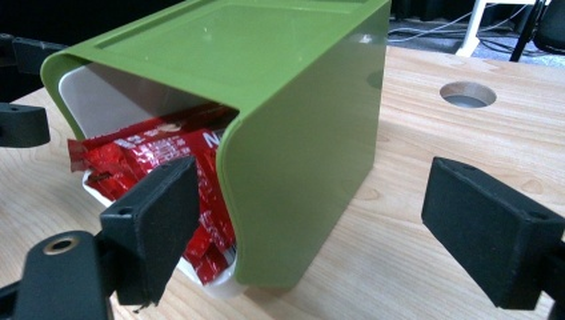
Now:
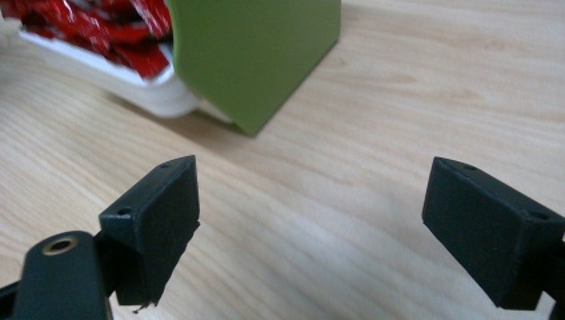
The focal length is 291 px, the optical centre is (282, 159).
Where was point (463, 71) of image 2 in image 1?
hidden
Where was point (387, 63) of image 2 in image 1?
[422, 199]
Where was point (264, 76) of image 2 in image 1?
[307, 236]
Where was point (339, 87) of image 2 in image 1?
[375, 227]
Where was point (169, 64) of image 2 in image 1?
[227, 266]
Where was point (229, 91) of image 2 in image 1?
[277, 267]
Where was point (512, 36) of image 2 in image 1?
[548, 175]
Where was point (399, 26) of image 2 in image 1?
[431, 151]
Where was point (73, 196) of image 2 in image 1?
out of view
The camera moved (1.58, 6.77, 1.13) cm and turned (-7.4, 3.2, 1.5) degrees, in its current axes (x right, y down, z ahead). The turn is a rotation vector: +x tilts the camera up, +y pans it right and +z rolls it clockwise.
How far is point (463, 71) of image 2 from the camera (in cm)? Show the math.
Match in image 1: hidden, so can't triangulate
Depth by eye ~ 19.1 cm
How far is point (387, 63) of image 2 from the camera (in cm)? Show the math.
Match in image 1: (422, 199)
Lens distortion: small
Corrected for the turn = (422, 199) rotated by (7.4, -3.2, -1.5) degrees = (402, 157)
Disparity in y = 157 - 63 = 94 px
Pixels from centre = 157 - 159 = -2 px
Depth = (focal length * move down - pixels from centre * move ahead) / disparity = (291 * 6.77 - (-2) * 1.13) / 94 = (1970.07 - (-2.26)) / 94 = 1972.33 / 94 = 21.0 cm
